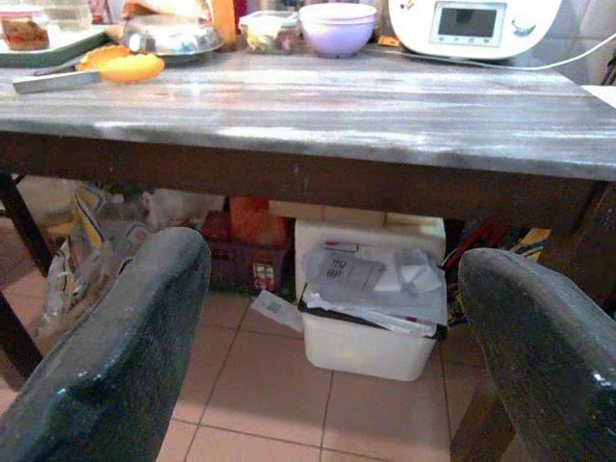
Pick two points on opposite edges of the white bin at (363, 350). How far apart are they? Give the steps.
Real size ≈ 28.3 cm
Opposite edges: (304, 338), (424, 363)
Apparent size = √((424 - 304)² + (363 - 338)²) = 123 px
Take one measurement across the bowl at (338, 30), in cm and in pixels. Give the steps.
Real size ≈ 12.5 cm
Opposite edges: (302, 30), (372, 30)
Apparent size = 372 - 302 = 70 px
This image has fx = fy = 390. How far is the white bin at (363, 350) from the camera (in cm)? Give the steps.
Distance from the camera = focal length · real size / apparent size = 390 · 28.3 / 123 = 89.7 cm
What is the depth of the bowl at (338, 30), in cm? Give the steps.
Distance from the camera = focal length · real size / apparent size = 390 · 12.5 / 70 = 69.6 cm
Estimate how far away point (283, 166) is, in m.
0.443
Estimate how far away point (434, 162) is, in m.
0.384
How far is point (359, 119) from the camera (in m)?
0.440
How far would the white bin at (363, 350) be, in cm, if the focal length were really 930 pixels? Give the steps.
Distance from the camera = focal length · real size / apparent size = 930 · 28.3 / 123 = 214.0 cm
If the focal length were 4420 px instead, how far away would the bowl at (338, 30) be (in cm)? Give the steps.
Distance from the camera = focal length · real size / apparent size = 4420 · 12.5 / 70 = 789.3 cm
